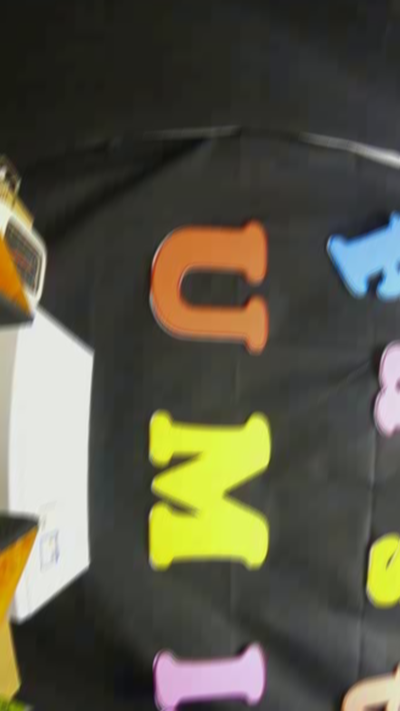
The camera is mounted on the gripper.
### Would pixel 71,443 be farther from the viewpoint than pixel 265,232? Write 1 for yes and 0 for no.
0

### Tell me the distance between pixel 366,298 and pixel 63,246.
Somewhere around 80.9 centimetres.

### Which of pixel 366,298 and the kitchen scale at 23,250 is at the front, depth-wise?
The kitchen scale at 23,250, by the look of it.

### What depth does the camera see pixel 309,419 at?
Close to 81.5 centimetres.

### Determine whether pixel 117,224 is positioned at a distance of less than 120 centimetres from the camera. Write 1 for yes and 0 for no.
1

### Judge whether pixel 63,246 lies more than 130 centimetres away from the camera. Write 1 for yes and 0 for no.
0

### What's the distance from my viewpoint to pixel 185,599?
Approximately 72.9 centimetres.

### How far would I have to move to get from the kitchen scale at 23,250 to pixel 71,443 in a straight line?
31.4 centimetres

